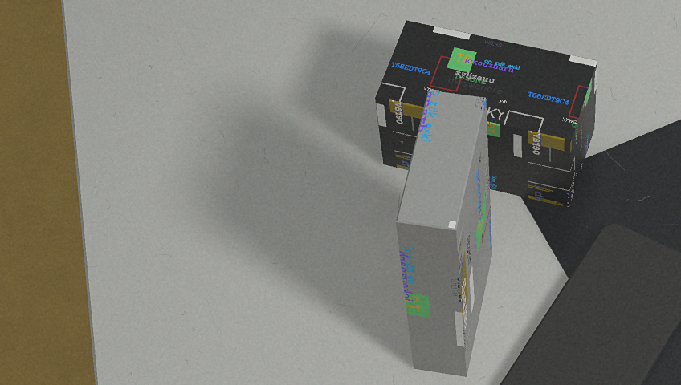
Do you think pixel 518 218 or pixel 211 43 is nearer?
pixel 518 218

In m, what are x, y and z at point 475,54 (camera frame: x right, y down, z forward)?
(0.084, -0.087, 1.164)

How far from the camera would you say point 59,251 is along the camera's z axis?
1929mm

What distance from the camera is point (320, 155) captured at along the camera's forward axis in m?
1.23

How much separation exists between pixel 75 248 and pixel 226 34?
0.69m

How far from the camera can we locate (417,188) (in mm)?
1003

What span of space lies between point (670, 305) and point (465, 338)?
0.13 meters

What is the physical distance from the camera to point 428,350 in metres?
1.11

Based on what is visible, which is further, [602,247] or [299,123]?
[299,123]

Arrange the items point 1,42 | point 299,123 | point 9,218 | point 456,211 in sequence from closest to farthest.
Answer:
point 456,211 → point 299,123 → point 9,218 → point 1,42

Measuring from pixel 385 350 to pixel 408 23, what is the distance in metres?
0.21

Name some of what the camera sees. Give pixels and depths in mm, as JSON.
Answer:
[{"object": "box", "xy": [519, 102], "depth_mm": 1141}]

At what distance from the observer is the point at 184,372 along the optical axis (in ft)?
3.76

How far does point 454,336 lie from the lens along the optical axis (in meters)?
1.09

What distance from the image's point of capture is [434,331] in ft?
3.57

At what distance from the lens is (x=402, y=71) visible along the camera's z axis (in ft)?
3.81

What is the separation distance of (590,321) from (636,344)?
1.23 inches

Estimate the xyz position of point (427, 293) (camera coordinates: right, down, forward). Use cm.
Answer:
(4.9, 5.7, 105.1)
